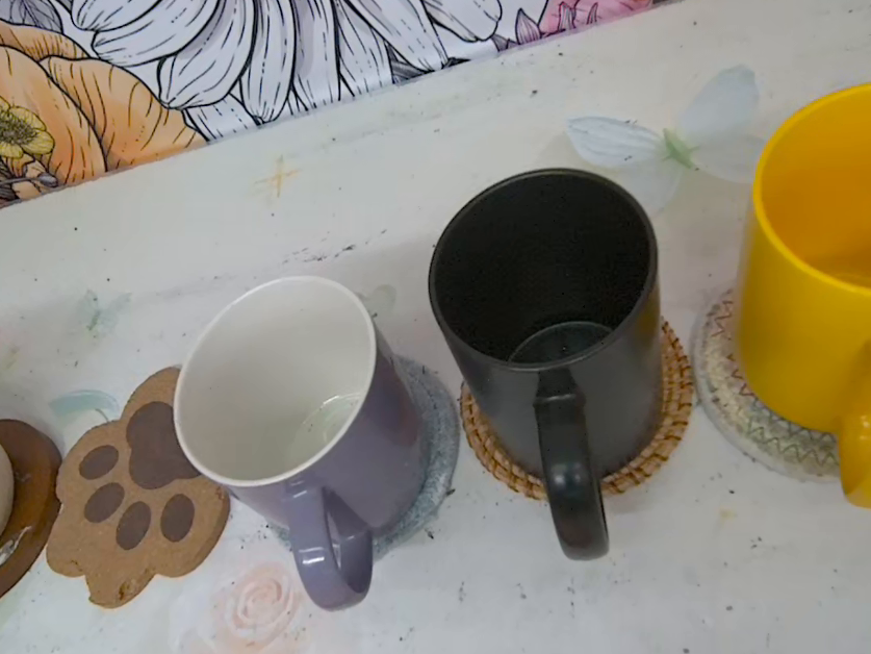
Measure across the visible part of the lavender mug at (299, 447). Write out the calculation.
True span ≈ 7.2 cm
Edges: (241, 499), (393, 364)
Span in pixels = √((393 − 241)² + (499 − 364)²) = 203 px
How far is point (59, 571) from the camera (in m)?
0.371
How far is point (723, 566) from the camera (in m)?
0.280
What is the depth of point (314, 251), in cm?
42.9
